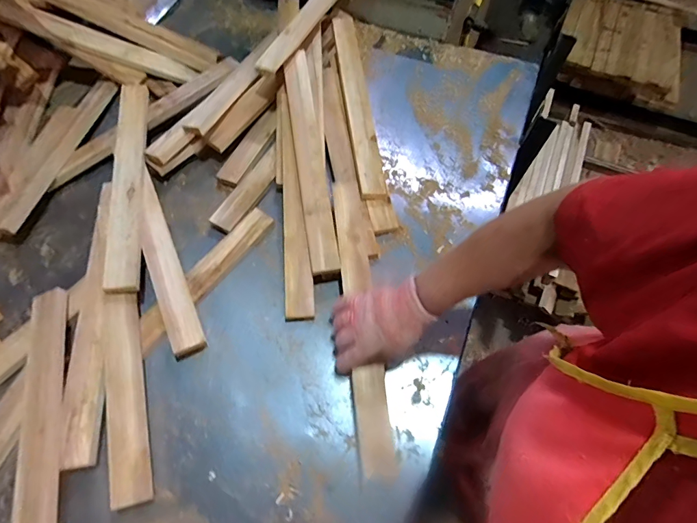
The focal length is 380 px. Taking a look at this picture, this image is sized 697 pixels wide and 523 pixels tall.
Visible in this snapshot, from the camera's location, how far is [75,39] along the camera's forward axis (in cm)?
87.8

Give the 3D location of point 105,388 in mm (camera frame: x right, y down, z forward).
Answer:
(-371, 193, 581)

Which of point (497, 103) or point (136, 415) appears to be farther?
point (497, 103)

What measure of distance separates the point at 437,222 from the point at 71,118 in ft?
2.885

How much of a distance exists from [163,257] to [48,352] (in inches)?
8.93

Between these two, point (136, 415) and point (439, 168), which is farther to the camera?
point (439, 168)

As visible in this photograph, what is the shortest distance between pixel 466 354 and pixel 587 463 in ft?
4.103

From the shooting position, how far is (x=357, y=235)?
700mm

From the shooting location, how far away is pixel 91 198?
81.7cm

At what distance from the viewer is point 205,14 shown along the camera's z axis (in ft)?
3.696

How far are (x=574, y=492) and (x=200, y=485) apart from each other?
517 mm

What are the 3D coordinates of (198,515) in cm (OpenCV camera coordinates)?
(-21.1, 35.8, 53.8)

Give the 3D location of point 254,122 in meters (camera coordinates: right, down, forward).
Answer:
(-0.211, -0.312, 0.854)

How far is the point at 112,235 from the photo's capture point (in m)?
0.670

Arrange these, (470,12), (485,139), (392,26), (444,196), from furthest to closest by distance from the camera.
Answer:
1. (470,12)
2. (392,26)
3. (485,139)
4. (444,196)

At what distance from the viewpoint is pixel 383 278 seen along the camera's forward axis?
0.693 m

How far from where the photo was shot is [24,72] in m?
0.842

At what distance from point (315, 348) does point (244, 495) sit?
0.232m

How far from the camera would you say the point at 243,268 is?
0.710 meters

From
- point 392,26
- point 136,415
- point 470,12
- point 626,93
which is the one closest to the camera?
point 136,415

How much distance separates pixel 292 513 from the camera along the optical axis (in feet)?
1.754

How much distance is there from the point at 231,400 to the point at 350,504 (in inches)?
9.32

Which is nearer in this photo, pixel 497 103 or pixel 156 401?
pixel 156 401
